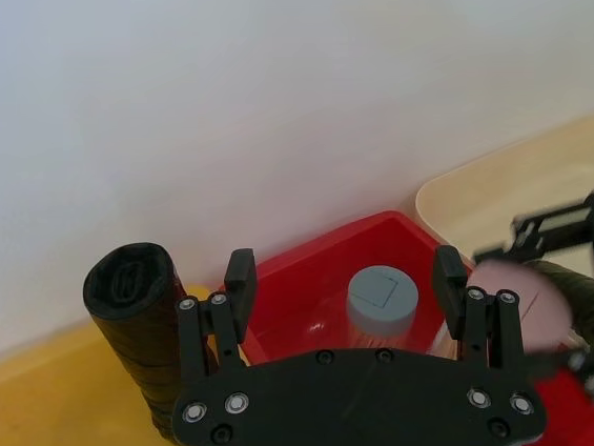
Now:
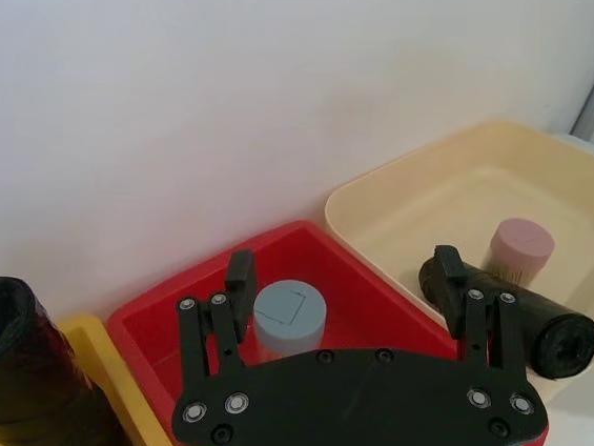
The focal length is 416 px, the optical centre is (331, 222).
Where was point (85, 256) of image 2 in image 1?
[201, 232]
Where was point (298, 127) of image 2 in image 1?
[394, 118]
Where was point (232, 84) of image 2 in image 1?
[336, 76]
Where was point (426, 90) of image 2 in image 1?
[525, 81]
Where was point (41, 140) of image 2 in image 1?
[174, 127]
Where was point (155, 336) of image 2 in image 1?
[254, 310]
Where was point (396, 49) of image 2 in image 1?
[497, 39]
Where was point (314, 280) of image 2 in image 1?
[407, 267]
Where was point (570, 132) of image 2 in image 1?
out of view
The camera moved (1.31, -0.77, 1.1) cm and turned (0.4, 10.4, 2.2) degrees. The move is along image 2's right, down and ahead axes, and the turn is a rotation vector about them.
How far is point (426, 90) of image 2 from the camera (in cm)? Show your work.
Match in image 1: (525, 81)
Lens distortion: small
Without the rotation = (525, 81) rotated by (-0.4, -10.4, -2.2) degrees = (434, 87)
Parallax in x = 434 - 426 = 8 px, too small to triangulate
Depth ≈ 44.2 cm
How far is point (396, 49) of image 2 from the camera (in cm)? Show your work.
Match in image 1: (497, 39)
Lens distortion: small
Without the rotation = (497, 39) rotated by (-0.4, -10.4, -2.2) degrees = (408, 47)
Parallax in x = 408 - 396 = 12 px
Pixels from centre = 408 - 331 = 77 px
Depth = (focal length · move right - pixels from centre · move ahead) / parallax = (416 · 1.31 - 77 · 1.1) / 12 = (544.96 - 84.7) / 12 = 460.26 / 12 = 38.4 cm
